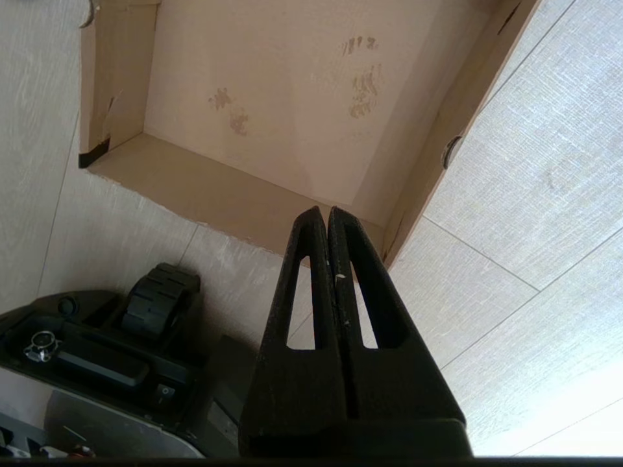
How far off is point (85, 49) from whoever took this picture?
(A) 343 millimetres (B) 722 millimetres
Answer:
A
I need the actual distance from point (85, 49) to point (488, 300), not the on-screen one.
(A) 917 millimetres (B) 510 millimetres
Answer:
B
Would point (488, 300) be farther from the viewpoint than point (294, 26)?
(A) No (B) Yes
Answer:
B
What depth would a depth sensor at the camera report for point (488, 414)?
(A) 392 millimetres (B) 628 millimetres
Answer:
B
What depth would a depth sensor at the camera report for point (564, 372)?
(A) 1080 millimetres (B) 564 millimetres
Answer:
B
